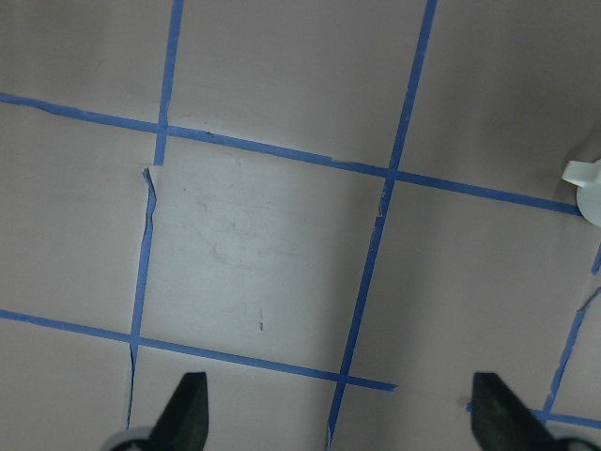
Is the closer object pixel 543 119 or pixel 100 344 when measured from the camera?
pixel 543 119

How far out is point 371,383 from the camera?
19.81 inches

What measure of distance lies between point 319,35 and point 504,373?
1.383 feet

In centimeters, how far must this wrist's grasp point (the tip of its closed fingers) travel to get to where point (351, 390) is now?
37.2

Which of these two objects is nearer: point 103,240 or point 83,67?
point 83,67

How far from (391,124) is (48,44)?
13.96 inches

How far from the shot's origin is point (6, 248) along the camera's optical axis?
477mm

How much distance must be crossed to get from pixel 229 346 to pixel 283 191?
0.616 ft

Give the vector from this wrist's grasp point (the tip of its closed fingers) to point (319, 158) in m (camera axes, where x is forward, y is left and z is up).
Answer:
(0.294, -0.005, 0.129)

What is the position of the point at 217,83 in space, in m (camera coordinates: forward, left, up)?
(0.441, 0.087, 0.146)

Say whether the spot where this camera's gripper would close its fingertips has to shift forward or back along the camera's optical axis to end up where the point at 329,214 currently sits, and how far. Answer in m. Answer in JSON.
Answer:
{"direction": "forward", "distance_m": 0.305}

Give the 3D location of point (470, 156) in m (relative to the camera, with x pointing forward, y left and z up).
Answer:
(0.451, -0.173, 0.073)

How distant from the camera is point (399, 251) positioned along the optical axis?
47.2 centimetres

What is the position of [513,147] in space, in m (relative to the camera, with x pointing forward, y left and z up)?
(0.449, -0.217, 0.083)

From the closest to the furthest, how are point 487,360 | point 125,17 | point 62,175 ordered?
point 125,17 → point 62,175 → point 487,360

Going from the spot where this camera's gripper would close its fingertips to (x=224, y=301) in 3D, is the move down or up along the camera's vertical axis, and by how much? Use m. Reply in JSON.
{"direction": "down", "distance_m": 0.025}

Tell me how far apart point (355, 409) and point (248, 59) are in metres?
0.405

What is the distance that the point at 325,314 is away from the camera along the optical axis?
0.487 meters

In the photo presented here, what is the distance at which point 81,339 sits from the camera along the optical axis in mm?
497

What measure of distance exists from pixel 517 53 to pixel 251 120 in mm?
274

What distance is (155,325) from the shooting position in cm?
49.2

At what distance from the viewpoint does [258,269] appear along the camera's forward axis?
0.478 m

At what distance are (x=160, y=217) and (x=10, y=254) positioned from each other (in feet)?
0.568

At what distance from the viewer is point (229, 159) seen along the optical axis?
0.455 meters

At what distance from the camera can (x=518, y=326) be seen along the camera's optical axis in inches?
19.14

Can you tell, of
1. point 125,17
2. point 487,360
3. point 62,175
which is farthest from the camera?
point 487,360

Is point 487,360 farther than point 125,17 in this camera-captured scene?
Yes
